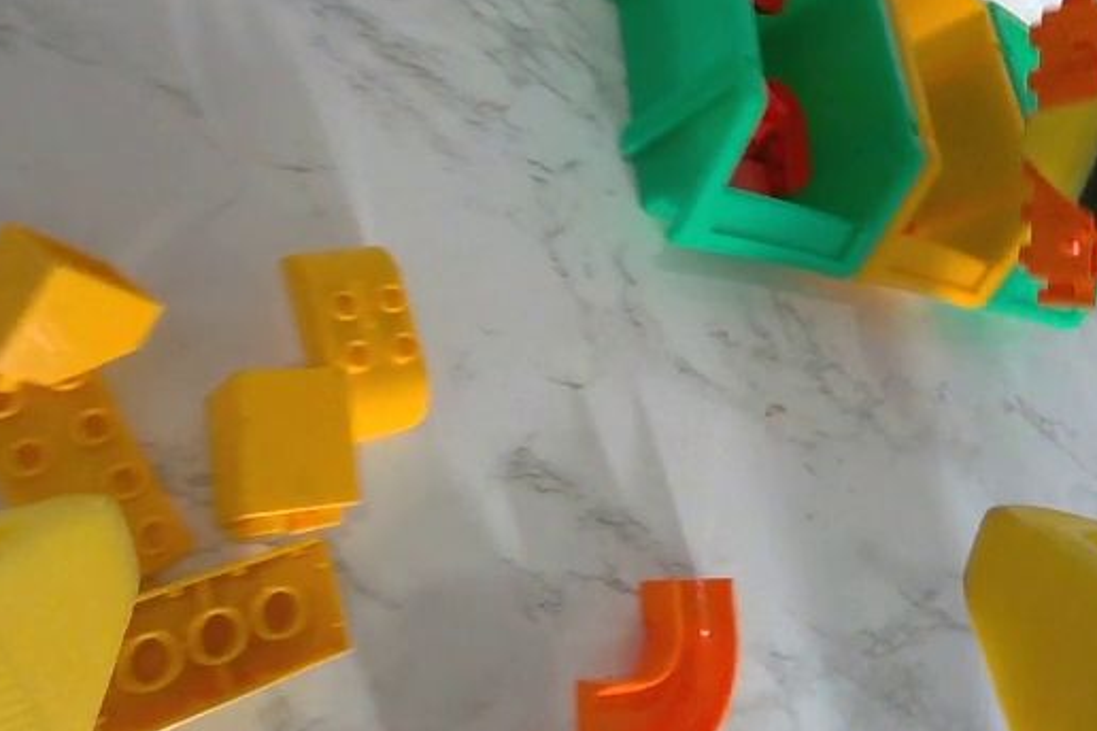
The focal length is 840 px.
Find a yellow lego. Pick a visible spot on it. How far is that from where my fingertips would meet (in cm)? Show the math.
Where the fingertips would meet: pixel (549, 545), depth ≈ 9.5 cm
Yellow lego: pixel (211, 638), depth ≈ 20.7 cm
Forward = object depth − fingertip depth = 20.7 − 9.5 = 11.2 cm
Right of the fingertips ≈ -8.3 cm
Down from the fingertips ≈ 5.9 cm
Straight-line distance = √(forward² + right² + down²) = √(11.2² + (-8.3)² + 5.9²) = 15.1 cm
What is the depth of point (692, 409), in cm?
35.7
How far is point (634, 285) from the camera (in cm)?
35.9
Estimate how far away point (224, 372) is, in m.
0.249
